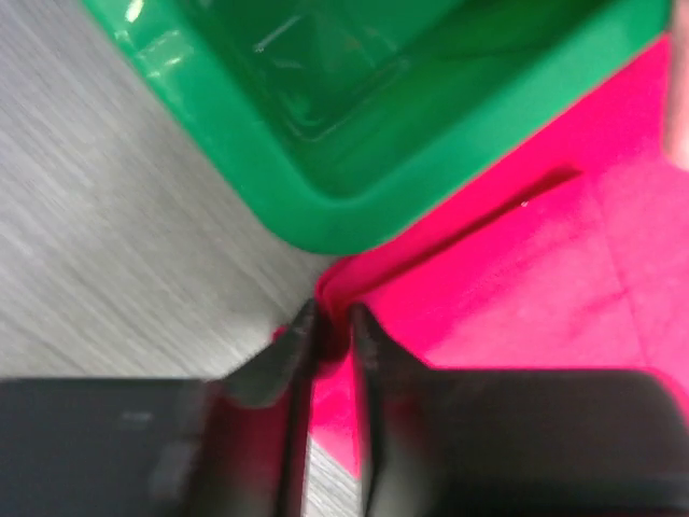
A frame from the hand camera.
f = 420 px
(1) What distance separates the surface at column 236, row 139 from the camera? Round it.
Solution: 3in.
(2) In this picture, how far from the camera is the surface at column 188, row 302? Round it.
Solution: 6in.
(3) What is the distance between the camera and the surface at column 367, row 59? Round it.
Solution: 5in.
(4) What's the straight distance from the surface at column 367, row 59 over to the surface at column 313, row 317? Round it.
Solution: 3in.
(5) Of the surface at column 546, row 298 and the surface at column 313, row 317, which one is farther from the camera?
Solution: The surface at column 546, row 298.
